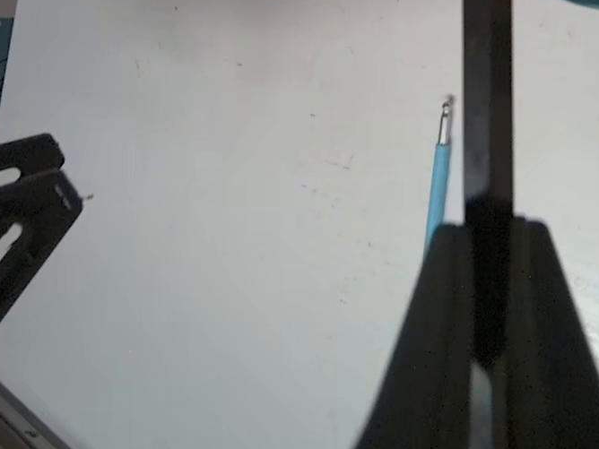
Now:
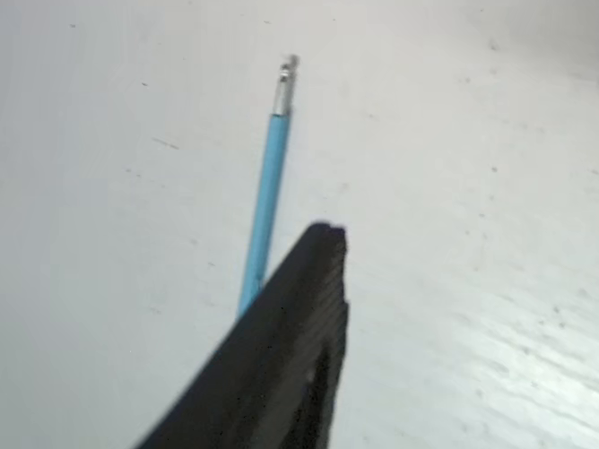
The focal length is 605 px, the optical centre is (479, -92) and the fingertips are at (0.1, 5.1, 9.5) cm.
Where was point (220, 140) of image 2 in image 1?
[387, 161]
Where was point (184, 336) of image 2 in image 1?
[368, 322]
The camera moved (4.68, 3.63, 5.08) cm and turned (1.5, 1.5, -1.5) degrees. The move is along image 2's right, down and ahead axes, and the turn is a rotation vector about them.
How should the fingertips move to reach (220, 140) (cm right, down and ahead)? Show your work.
In image 1: (387, 161)
Lens distortion: small
With the camera's turn undone = (387, 161) rotated by (-1.5, -1.5, 1.5) degrees = (363, 178)
Parallax in x = 363 - 220 = 143 px
Pixels from centre = 363 - 479 = -116 px
Depth = (focal length · move right - pixels from centre · move ahead) / parallax = (605 · 4.68 - (-116) · 5.08) / 143 = (2831.4 - (-589.28)) / 143 = 3420.68 / 143 = 23.9 cm
Right of the camera ≈ -10.3 cm
Down from the camera ≈ 8.6 cm
From the fingertips = (right, down, depth) - fingertips = (-10.3, 8.6, 23.9) - (0.1, 5.1, 9.5) = (-10.4, 3.5, 14.4) cm
Between the fingers? no
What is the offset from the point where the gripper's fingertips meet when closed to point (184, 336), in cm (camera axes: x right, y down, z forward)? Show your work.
In image 1: (368, 322)
Lens distortion: small
With the camera's turn undone = (368, 322) rotated by (-1.5, -1.5, 1.5) degrees = (338, 345)
Parallax in x = 338 - 184 = 154 px
Pixels from centre = 338 - 479 = -141 px
Depth = (focal length · move right - pixels from centre · move ahead) / parallax = (605 · 4.68 - (-141) · 5.08) / 154 = (2831.4 - (-716.28)) / 154 = 3547.68 / 154 = 23.0 cm
Right of the camera ≈ -11.4 cm
Down from the camera ≈ 15.2 cm
From the fingertips = (right, down, depth) - fingertips = (-11.4, 15.2, 23.0) - (0.1, 5.1, 9.5) = (-11.5, 10.1, 13.5) cm
Between the fingers? no
